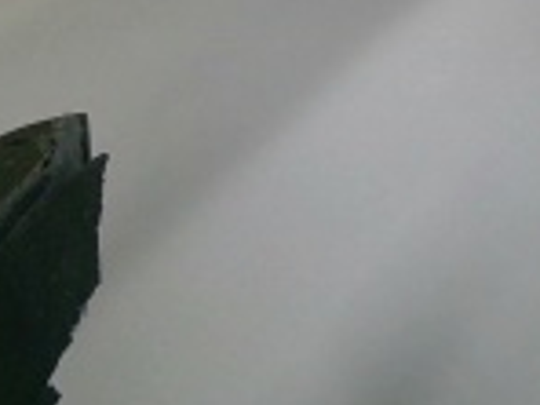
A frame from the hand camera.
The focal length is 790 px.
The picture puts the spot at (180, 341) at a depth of 18.7 cm.
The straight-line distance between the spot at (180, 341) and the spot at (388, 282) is 5.1 cm.
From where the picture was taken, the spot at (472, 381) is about 18.3 cm away.
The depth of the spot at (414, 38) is 23.4 cm.
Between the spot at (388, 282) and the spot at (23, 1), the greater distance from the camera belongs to the spot at (23, 1).
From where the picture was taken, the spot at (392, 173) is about 21.1 cm away.
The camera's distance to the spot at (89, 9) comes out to 23.9 cm.
